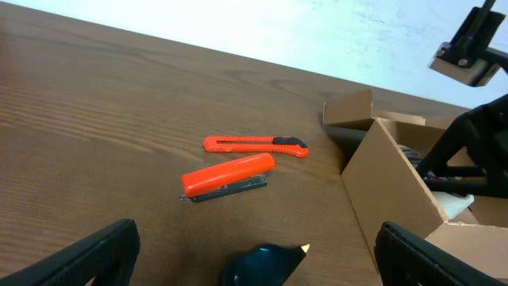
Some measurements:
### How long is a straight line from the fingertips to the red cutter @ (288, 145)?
10.7 in.

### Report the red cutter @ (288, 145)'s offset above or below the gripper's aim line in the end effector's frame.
3.5 in down.

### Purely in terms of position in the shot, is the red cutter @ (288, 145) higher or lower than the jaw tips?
Higher.

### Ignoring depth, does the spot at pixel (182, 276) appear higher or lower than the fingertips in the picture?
Lower.

